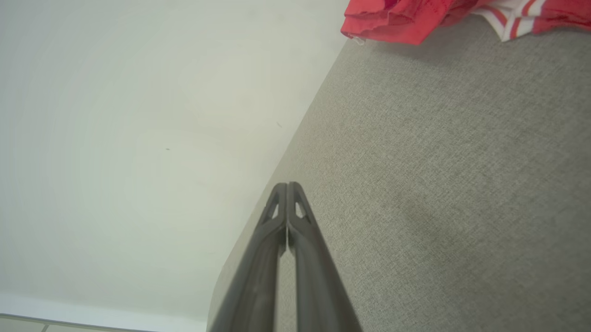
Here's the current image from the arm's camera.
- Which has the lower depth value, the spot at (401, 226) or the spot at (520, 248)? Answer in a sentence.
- It looks like the spot at (520, 248) is nearer.
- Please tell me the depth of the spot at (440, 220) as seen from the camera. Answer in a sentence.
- That's 6.1 inches.
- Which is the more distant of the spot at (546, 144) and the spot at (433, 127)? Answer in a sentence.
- It's the spot at (433, 127).
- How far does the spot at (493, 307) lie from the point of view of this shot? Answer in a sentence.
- It's roughly 4.6 inches from the lens.
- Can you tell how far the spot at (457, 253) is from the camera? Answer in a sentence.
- It's about 5.5 inches away.
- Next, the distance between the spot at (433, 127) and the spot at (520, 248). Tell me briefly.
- 4.1 inches
